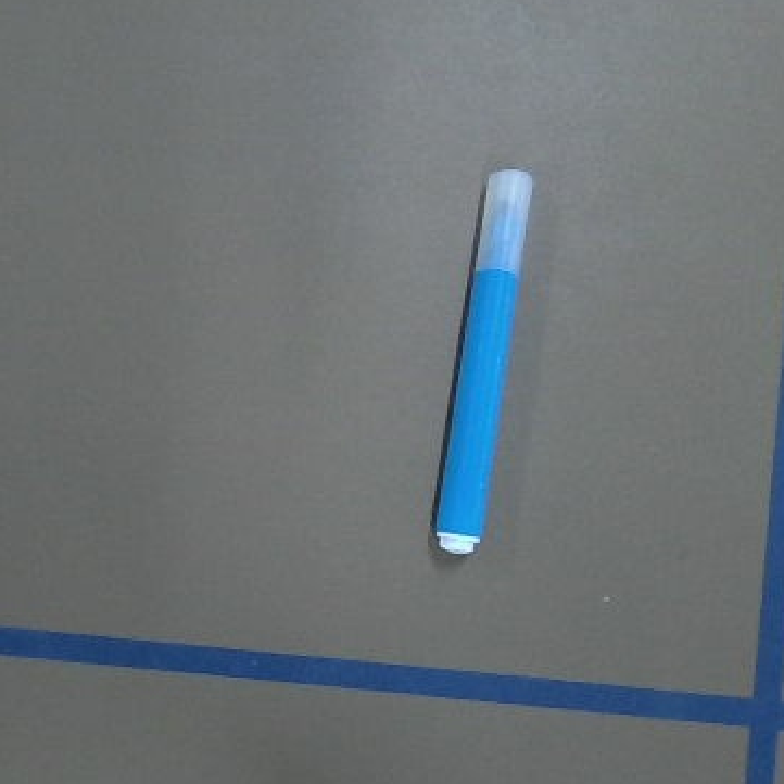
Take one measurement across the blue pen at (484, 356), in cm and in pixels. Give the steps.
Actual size: about 13.4 cm
Edge pixels: (456, 553), (511, 170)
Size in pixels = sqrt((511 - 456)^2 + (553 - 170)^2) = 387 px
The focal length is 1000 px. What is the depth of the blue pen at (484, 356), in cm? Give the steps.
Depth = focal length * actual size / size in pixels = 1000 * 13.4 / 387 = 34.6 cm
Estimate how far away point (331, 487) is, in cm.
35.6
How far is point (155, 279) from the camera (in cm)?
36.0
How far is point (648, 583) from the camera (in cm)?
35.2
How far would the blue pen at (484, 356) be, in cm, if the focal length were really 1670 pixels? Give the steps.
Depth = focal length * actual size / size in pixels = 1670 * 13.4 / 387 = 57.8 cm
